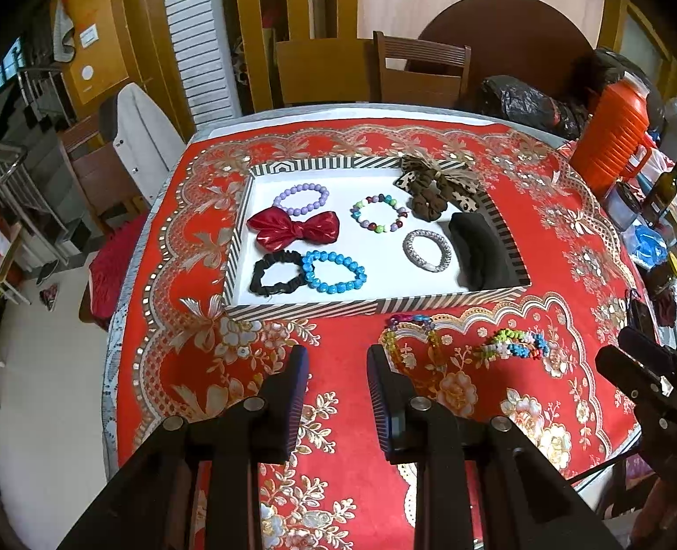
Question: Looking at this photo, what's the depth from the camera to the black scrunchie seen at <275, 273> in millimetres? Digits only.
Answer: 298

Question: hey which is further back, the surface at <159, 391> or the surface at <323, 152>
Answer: surface at <323, 152>

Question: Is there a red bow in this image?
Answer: Yes

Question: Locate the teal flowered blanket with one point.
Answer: No teal flowered blanket visible

